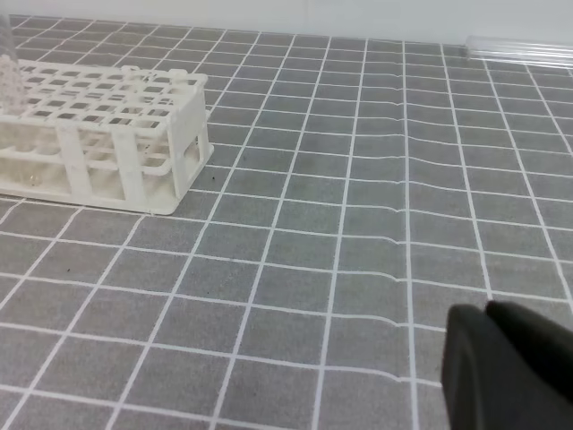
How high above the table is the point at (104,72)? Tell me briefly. It's 6.4 centimetres up.
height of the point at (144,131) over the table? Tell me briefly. It's 6.5 centimetres up.
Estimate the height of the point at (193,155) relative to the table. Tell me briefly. It's 1.8 centimetres up.
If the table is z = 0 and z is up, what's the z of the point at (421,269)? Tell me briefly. Its height is 0.0 centimetres.
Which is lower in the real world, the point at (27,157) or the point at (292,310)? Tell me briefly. The point at (292,310) is lower.
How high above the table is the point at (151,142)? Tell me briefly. It's 5.6 centimetres up.
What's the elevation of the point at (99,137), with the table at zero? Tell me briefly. It's 5.5 centimetres up.
